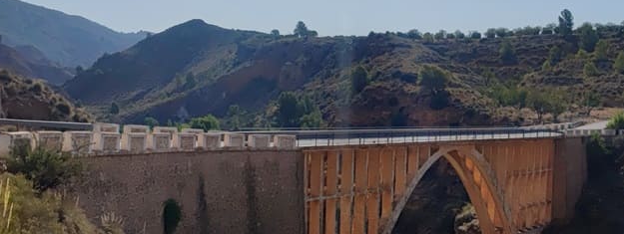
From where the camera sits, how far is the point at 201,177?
19229mm

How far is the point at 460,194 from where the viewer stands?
49.2 meters

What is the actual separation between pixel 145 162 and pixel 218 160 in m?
2.60

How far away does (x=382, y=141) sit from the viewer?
26.2 m

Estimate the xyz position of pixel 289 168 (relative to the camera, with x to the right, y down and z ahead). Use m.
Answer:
(-0.69, 1.62, 22.12)

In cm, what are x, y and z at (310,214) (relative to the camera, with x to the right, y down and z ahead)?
(-5, 317, 2298)

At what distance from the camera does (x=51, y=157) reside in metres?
14.4

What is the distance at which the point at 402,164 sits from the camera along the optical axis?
27667 mm

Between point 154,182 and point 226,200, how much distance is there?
8.79ft

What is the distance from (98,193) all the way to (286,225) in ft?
23.0

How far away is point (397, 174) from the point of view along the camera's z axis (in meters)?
27.4

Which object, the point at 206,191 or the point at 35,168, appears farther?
the point at 206,191

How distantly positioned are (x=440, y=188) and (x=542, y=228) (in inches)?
443

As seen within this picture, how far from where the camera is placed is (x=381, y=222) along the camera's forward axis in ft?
84.9

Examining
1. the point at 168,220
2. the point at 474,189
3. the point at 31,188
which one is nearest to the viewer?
the point at 31,188

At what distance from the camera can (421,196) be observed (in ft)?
167

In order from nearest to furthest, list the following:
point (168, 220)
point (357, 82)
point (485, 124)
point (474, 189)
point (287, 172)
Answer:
point (168, 220) → point (287, 172) → point (474, 189) → point (485, 124) → point (357, 82)

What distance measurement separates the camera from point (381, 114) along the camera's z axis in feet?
226

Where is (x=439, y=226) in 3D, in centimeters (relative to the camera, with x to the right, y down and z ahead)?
(851, 730, 4666)

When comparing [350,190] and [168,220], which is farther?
[350,190]

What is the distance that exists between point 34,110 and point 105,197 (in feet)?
83.3

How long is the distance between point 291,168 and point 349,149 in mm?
2984
